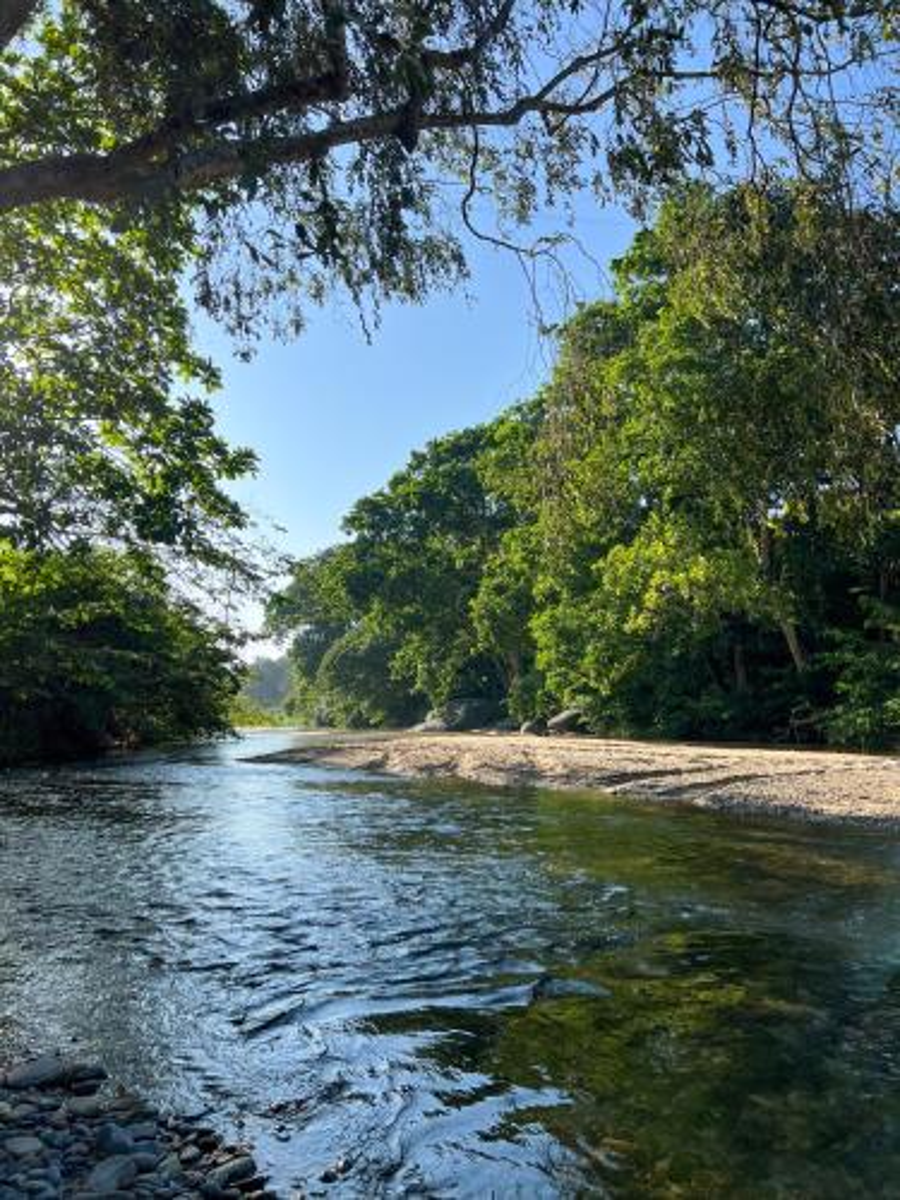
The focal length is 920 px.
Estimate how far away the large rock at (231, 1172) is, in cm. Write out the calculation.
Endpoints: (207, 1183), (255, 1164)
True size ~ 22.6 cm
Size in pixels = sqrt((255 - 207)**2 + (1183 - 1164)**2) = 52 px
Depth = focal length * true size / size in pixels = 920 * 22.6 / 52 = 399.8 cm
